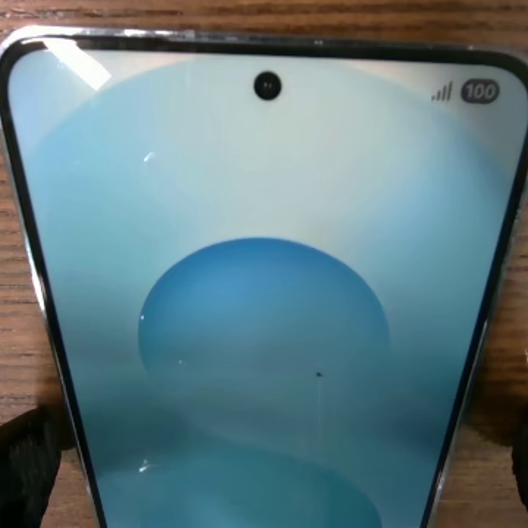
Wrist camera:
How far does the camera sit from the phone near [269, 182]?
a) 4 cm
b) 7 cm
b
